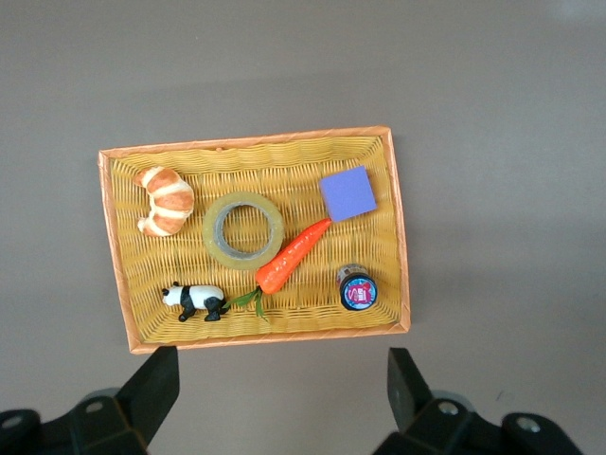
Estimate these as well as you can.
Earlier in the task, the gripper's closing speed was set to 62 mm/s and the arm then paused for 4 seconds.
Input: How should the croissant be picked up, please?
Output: Gently, around its middle.
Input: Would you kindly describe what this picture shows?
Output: A yellow wicker basket on a grey surface holds a croissant, a roll of tape, a carrot, a toy panda, a bluish-purple block and a small dark jar, with black gripper fingers at the bottom edge.
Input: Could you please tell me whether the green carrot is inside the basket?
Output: The carrot is in the basket, but it is orange with green leaves at its end.
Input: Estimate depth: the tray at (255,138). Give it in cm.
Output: Its depth is about 48.9 centimetres.
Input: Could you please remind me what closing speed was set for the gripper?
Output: 62 mm/s
